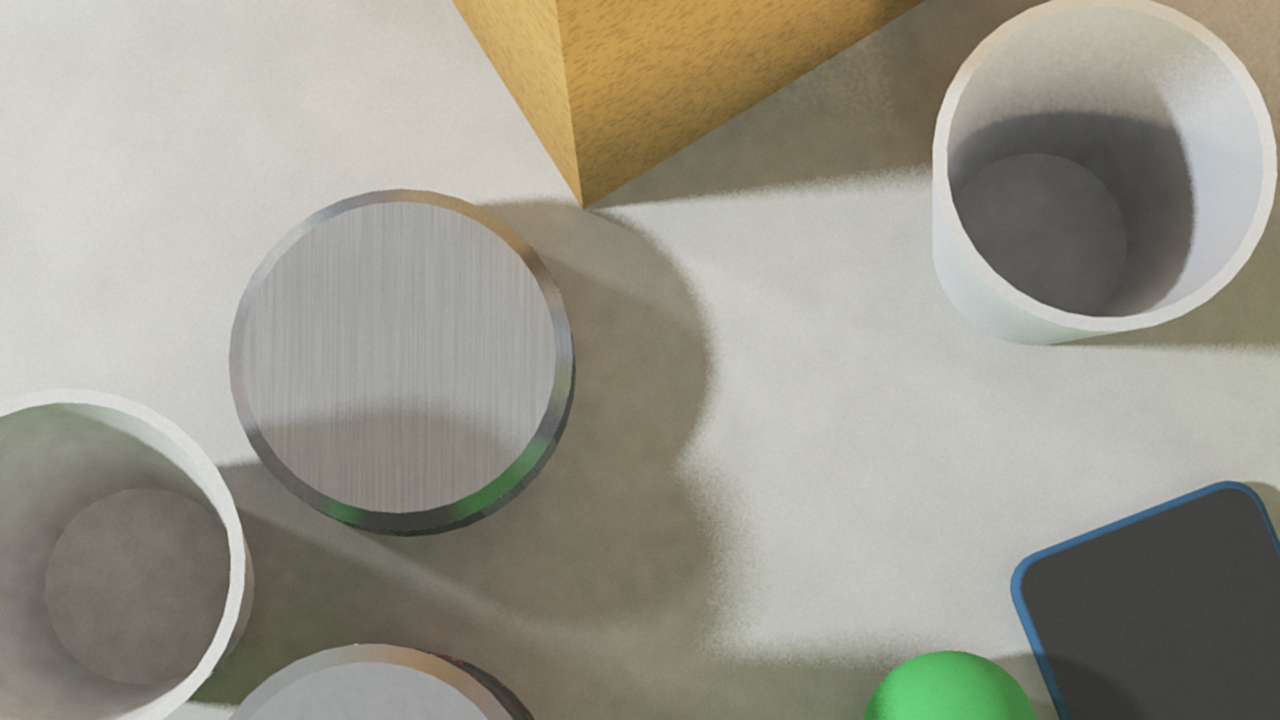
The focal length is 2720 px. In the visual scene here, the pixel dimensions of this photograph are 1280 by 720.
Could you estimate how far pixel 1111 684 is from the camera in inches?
26.88

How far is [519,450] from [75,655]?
12.8 cm

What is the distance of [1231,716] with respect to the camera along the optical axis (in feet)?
2.236

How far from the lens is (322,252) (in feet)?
2.197

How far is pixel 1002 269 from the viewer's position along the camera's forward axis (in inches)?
27.56

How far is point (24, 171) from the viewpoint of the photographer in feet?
2.323

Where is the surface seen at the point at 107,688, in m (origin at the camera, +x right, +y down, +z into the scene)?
(-0.132, 0.081, 0.674)

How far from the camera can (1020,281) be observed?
2.295 ft

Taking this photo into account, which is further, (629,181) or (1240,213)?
(629,181)

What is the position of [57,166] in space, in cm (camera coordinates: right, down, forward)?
(-15.2, -5.0, 70.8)

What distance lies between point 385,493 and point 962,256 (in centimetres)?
15.8

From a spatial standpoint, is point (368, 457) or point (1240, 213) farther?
point (368, 457)

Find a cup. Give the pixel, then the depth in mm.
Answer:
(111, 560), 692 mm

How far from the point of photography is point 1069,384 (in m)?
0.700

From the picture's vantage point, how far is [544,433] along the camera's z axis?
666 mm

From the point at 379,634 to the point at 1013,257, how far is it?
0.189 m

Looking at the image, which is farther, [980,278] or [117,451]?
[117,451]

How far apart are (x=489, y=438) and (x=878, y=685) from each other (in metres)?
0.114
